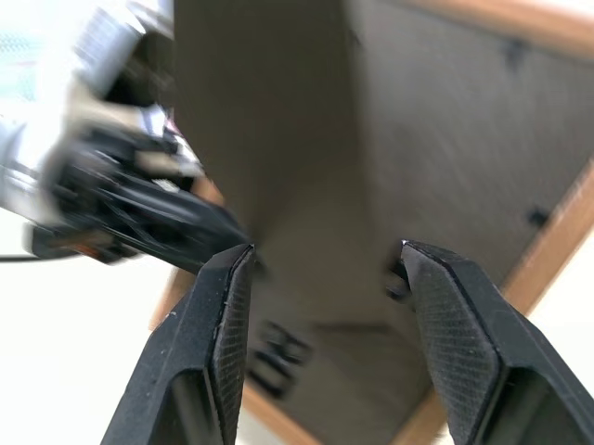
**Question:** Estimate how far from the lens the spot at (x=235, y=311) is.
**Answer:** The spot at (x=235, y=311) is at a depth of 2.8 in.

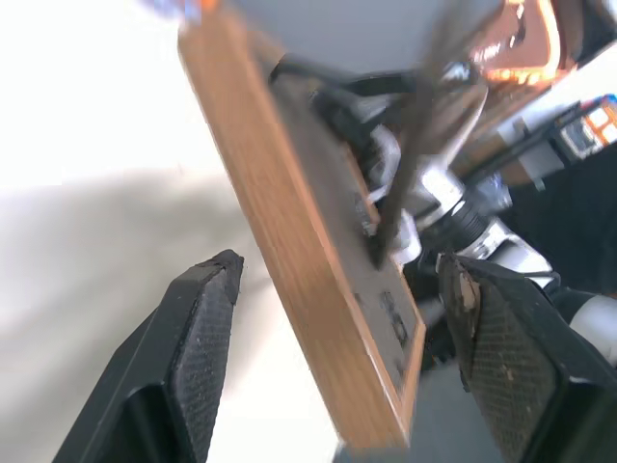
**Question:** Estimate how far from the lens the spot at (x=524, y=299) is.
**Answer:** The spot at (x=524, y=299) is at a depth of 2.8 in.

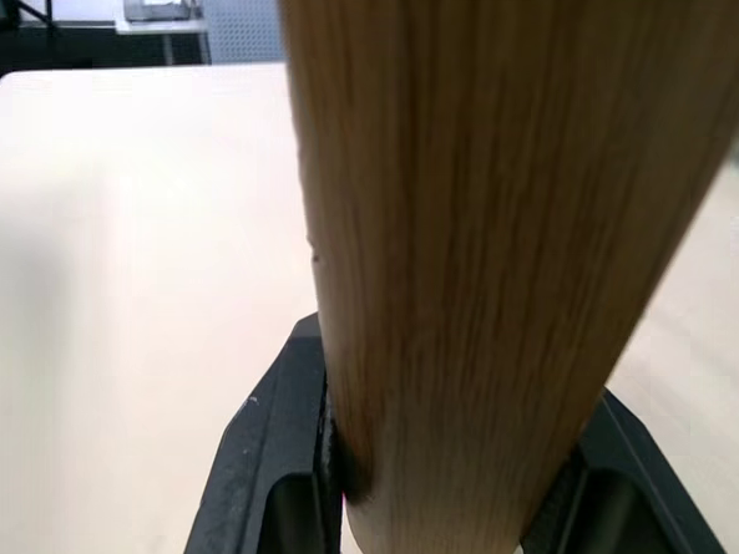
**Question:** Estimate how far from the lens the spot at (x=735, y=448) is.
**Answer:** The spot at (x=735, y=448) is at a depth of 6.1 in.

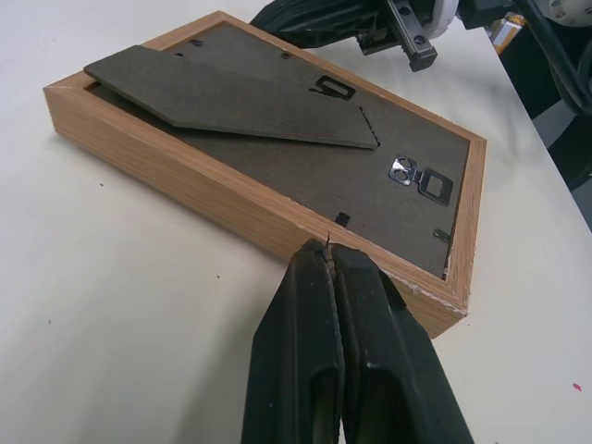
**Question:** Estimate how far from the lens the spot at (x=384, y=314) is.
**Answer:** The spot at (x=384, y=314) is at a depth of 2.6 in.

